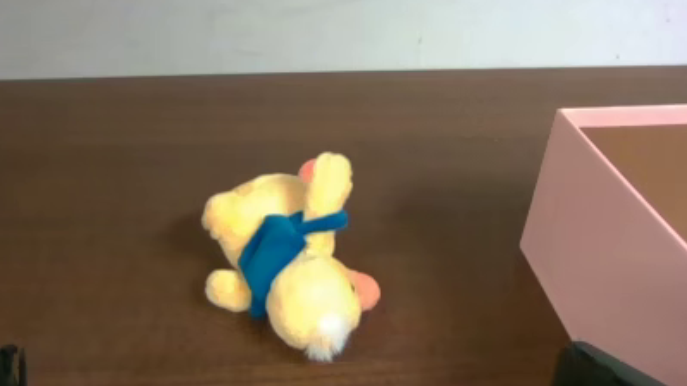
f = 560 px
**Question:** How far is pixel (235, 298) from me, looking through this camera?
**Answer:** About 13 inches

**Question:** What distance is pixel (668, 138) from the camera at?
**Answer:** About 14 inches

**Question:** I want to know how far pixel (81, 267) is from the camera.
**Answer:** About 14 inches

